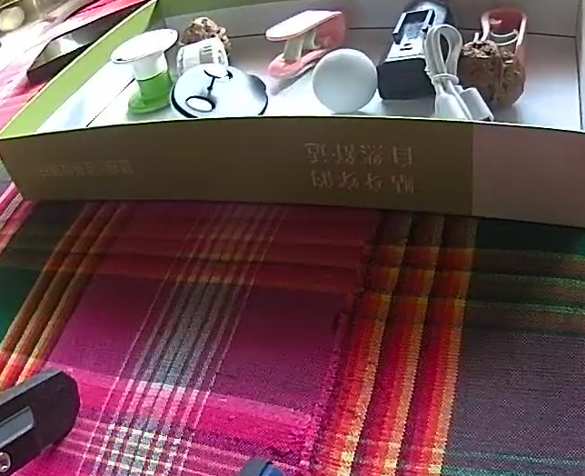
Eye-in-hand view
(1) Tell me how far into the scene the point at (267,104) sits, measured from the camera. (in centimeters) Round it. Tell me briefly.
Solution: I'd say 23 cm.
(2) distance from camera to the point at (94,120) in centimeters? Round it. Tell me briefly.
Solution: Roughly 28 cm.
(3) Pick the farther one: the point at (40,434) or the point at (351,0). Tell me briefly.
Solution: The point at (351,0) sits farther back.
